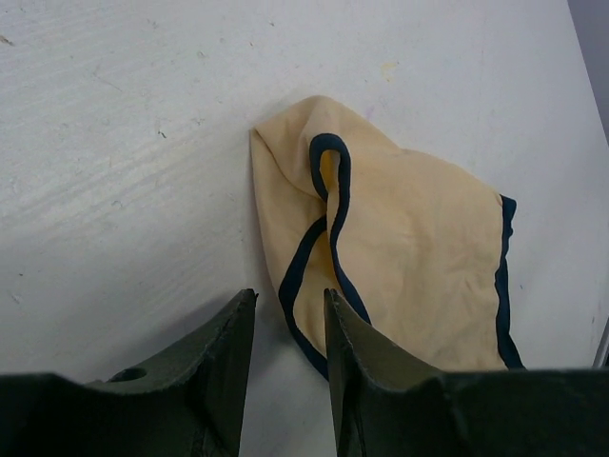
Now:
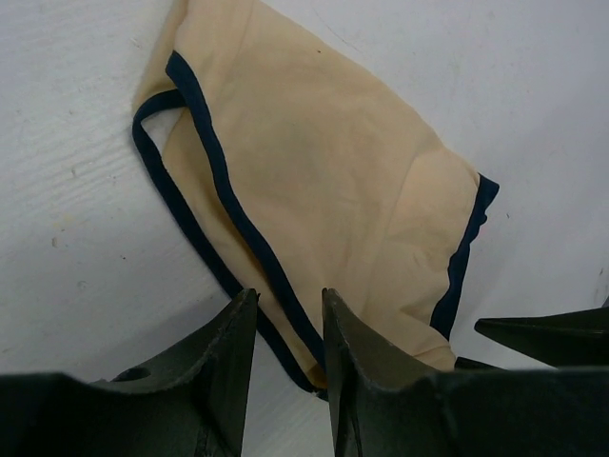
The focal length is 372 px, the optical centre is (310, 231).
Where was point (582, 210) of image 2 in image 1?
[574, 266]
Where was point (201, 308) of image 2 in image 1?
[298, 436]
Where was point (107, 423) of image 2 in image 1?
on the gripper
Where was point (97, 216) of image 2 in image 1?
hidden
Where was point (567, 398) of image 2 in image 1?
on the gripper
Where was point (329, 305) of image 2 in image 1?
on the gripper
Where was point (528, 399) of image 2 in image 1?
on the gripper
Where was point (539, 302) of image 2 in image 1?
[551, 357]
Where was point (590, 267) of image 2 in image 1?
[584, 315]
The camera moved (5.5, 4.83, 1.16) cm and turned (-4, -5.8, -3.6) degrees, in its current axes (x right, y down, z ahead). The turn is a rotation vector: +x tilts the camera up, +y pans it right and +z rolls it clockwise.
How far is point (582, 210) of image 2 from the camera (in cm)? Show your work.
In image 1: (574, 266)
Lens distortion: small
Without the rotation = (574, 266) rotated by (4, 5.8, 3.6) degrees = (631, 261)
Disparity in y = 261 - 210 = 51 px
Pixels from centre = 261 - 231 = 30 px
Depth = (focal length · move down - pixels from centre · move ahead) / disparity = (372 · 4.83 - 30 · 1.16) / 51 = (1796.76 - 34.8) / 51 = 1761.96 / 51 = 34.5 cm
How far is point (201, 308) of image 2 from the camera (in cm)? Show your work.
In image 1: (298, 436)
Lens distortion: small
Without the rotation = (298, 436) rotated by (4, 5.8, 3.6) degrees = (324, 403)
Disparity in x = 324 - 201 = 123 px
Pixels from centre = 324 - 310 = 14 px
Depth = (focal length · move right - pixels from centre · move ahead) / disparity = (372 · 5.5 - 14 · 1.16) / 123 = (2046 - 16.24) / 123 = 2029.76 / 123 = 16.5 cm
